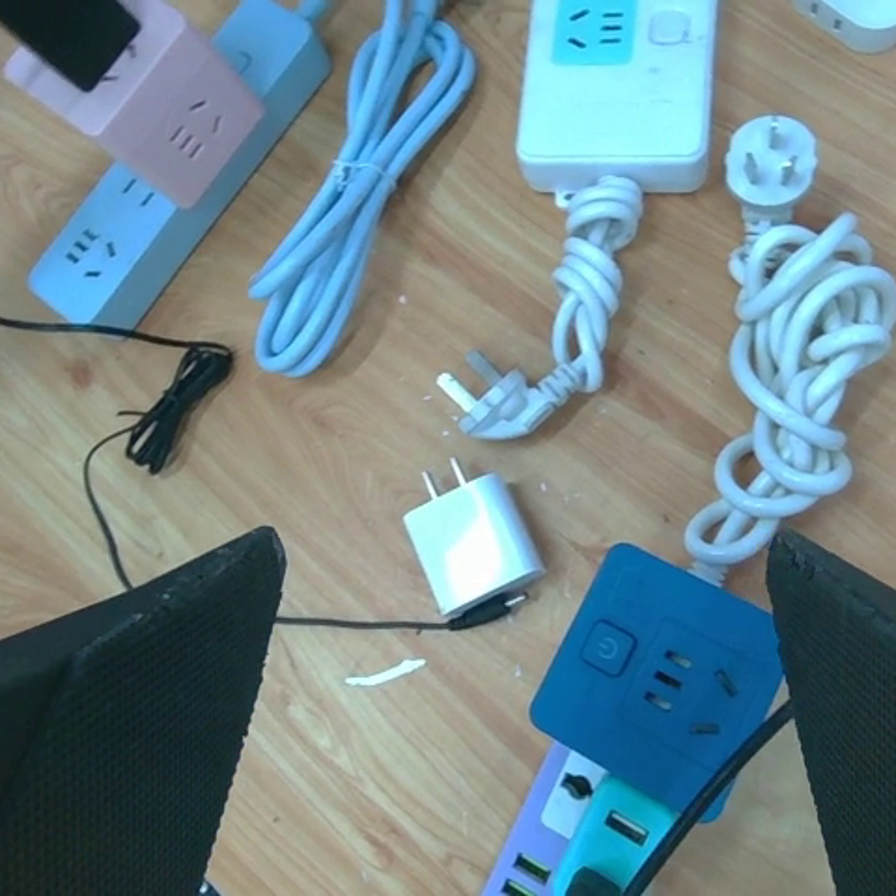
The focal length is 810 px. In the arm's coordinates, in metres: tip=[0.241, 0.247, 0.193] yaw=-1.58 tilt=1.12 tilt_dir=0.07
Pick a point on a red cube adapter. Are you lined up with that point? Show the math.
Red cube adapter: pixel (168, 111)
Spot straight below the gripper: (582, 583)
Error right in the picture ~ -0.167 m
Error up in the picture ~ 0.186 m
Picture right, in the arm's axes = (cos(yaw), sin(yaw)) = (cos(-1.58), sin(-1.58)) = (-0.009, -1.000)
Picture up, in the arm's axes = (-sin(yaw), cos(yaw)) = (1.000, -0.009)
Move = error right * picture right + error up * picture up = -0.167 * (-0.009, -1.000) + 0.186 * (1.000, -0.009) = (0.188, 0.165) m
Target = tip + move = (0.241, 0.247) + (0.188, 0.165) = (0.429, 0.412) m
Length of the move = sqrt(0.188**2 + 0.165**2) = 0.250 m
Lined up (within 0.02 m)? 0.250 >= 0.02, so no
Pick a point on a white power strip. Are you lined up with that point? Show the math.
White power strip: pixel (618, 64)
Spot straight below the gripper: (582, 583)
Error right in the picture ~ 0.009 m
Error up in the picture ~ 0.215 m
Picture right, in the arm's axes = (cos(yaw), sin(yaw)) = (cos(-1.58), sin(-1.58)) = (-0.009, -1.000)
Picture up, in the arm's axes = (-sin(yaw), cos(yaw)) = (1.000, -0.009)
Move = error right * picture right + error up * picture up = 0.009 * (-0.009, -1.000) + 0.215 * (1.000, -0.009) = (0.215, -0.011) m
Target = tip + move = (0.241, 0.247) + (0.215, -0.011) = (0.456, 0.236) m
Length of the move = sqrt(0.215**2 + (-0.011)**2) = 0.215 m
Lined up (within 0.02 m)? 0.215 >= 0.02, so no
